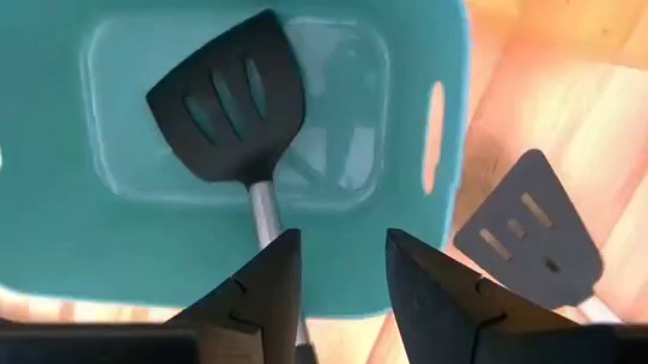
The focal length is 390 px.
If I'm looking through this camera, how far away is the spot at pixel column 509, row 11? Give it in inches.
Somewhere near 10.8 inches.
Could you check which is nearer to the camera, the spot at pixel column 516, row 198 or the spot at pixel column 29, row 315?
The spot at pixel column 516, row 198 is the nearer one.
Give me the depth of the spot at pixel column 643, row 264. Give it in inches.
Roughly 12.8 inches.
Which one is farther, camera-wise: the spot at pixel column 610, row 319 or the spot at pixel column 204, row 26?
The spot at pixel column 610, row 319 sits farther back.
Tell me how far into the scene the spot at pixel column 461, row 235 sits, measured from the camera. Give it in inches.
The camera is 10.8 inches from the spot at pixel column 461, row 235.
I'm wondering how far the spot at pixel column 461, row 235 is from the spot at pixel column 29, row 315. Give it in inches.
Close to 15.9 inches.
